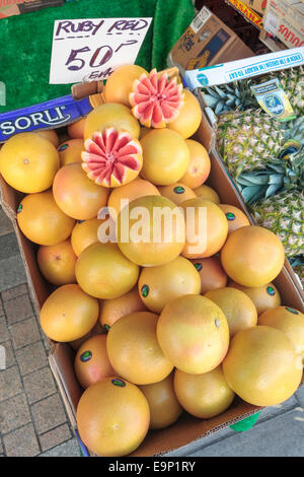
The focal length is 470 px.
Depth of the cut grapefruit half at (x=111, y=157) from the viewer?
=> I'd estimate 0.726 m.
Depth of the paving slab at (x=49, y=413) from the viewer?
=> I'd estimate 1.094 m.
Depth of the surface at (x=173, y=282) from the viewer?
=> I'd estimate 0.689 m.
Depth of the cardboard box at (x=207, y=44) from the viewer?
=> I'd estimate 1.229 m.
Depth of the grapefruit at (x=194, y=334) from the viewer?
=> I'd estimate 0.624 m.
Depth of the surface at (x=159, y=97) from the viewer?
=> I'd estimate 0.794 m.
